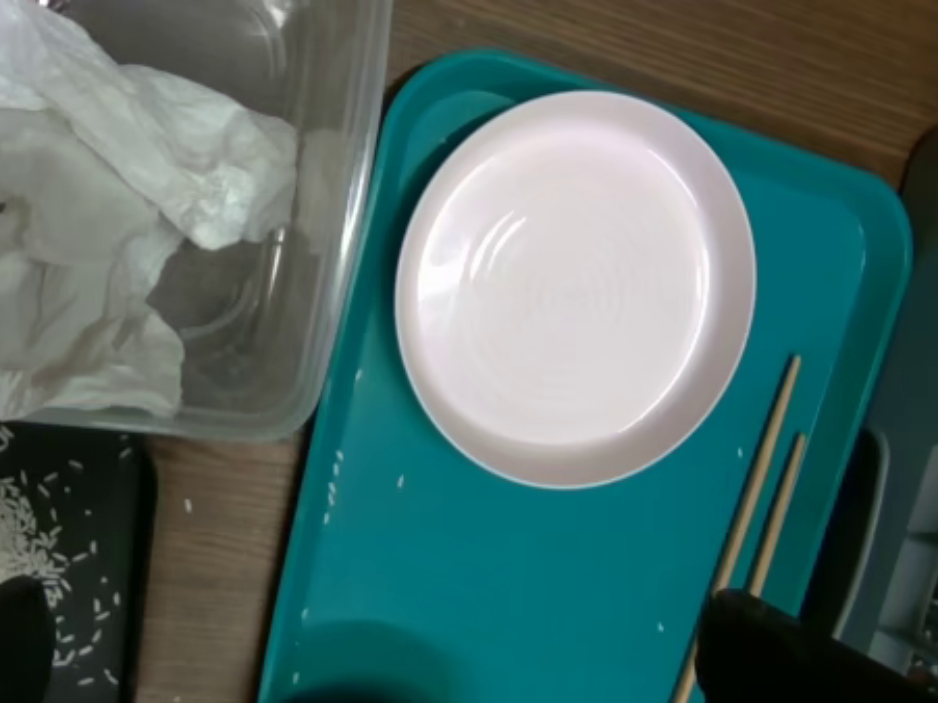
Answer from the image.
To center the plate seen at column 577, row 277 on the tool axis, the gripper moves 9.8 cm to the right and 3.0 cm down.
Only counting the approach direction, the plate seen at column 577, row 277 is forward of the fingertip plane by 24.9 cm.
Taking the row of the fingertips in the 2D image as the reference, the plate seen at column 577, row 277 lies above it.
